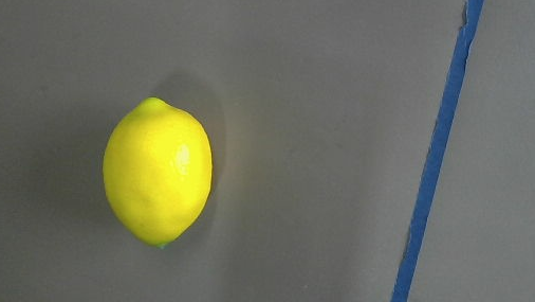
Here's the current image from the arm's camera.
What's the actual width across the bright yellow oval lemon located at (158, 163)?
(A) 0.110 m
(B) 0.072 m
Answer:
(B) 0.072 m
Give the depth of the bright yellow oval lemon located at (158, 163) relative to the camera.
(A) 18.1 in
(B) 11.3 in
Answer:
(B) 11.3 in
